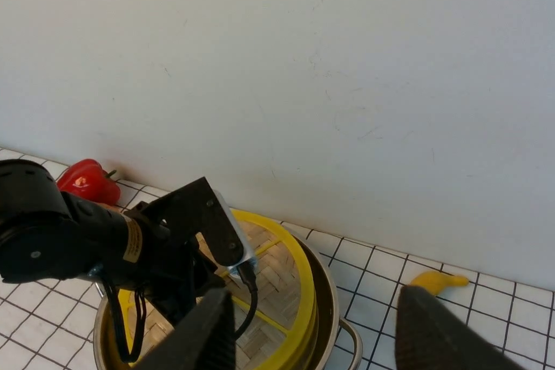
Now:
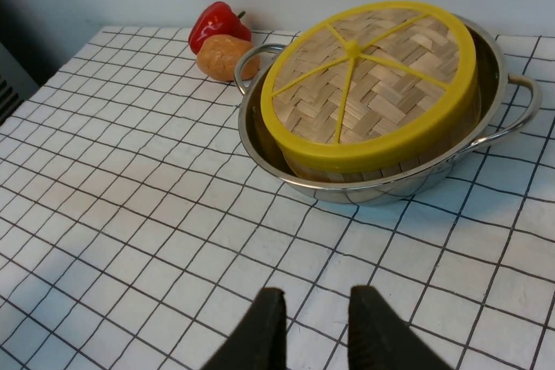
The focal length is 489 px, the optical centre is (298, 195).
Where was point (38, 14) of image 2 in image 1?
out of view
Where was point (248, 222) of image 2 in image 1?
out of view
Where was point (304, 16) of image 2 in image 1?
[174, 182]
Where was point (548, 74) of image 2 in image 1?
[375, 290]
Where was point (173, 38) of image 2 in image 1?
hidden
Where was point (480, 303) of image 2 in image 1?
out of view
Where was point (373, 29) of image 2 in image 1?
hidden
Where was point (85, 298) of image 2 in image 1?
out of view
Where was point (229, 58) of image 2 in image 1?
hidden
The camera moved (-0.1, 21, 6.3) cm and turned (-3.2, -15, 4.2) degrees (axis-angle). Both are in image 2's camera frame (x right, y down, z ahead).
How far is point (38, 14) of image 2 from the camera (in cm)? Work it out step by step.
Match in image 1: out of view, so can't triangulate
Depth by eye ≈ 104.6 cm
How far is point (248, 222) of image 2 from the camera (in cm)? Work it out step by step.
Match in image 1: out of view, so can't triangulate
Depth by eye ≈ 54.0 cm
